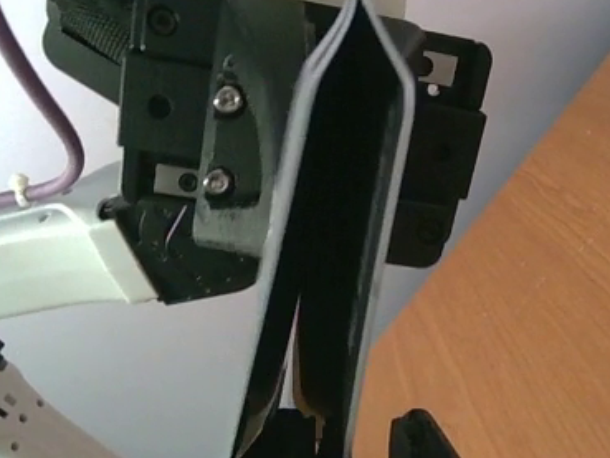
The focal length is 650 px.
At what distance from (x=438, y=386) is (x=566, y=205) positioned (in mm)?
188

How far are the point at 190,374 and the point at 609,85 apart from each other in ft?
1.91

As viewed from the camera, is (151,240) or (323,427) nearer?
(323,427)

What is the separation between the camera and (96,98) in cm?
66.3

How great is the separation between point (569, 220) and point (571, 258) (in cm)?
4.2

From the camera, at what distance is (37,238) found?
0.31m

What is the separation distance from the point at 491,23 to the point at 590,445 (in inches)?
17.38

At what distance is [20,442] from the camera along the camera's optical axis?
0.43m

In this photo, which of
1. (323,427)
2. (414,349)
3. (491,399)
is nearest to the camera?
(323,427)

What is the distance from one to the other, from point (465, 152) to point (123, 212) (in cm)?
16.4

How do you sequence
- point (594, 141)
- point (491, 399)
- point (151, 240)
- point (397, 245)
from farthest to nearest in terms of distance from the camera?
point (594, 141) → point (491, 399) → point (151, 240) → point (397, 245)

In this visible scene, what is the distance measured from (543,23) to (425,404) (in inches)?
15.88

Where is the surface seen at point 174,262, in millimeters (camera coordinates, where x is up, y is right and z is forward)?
(-15, -58, 295)

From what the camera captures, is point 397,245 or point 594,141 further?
point 594,141

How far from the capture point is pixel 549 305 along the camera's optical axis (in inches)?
18.83

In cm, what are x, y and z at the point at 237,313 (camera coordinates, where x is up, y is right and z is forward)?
(-10.1, -8.0, 78.8)

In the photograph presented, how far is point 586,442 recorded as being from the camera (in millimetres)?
379

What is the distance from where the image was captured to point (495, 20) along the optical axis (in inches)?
25.68

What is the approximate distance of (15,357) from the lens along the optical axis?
2.638 feet

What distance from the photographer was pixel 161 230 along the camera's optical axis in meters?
0.29

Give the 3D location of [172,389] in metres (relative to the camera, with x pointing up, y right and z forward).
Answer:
(-0.202, -0.165, 0.832)

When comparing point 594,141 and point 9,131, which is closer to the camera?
point 594,141

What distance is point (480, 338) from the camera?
1.765ft
